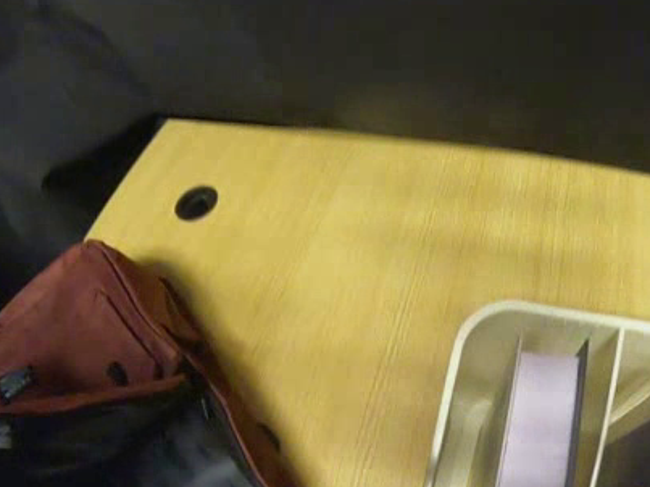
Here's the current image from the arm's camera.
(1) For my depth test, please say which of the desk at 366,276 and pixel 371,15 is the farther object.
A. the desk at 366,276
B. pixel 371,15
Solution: A.
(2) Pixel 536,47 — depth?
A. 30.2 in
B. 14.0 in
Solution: B.
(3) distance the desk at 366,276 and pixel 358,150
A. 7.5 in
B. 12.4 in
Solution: A.
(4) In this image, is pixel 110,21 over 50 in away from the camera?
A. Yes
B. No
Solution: B.
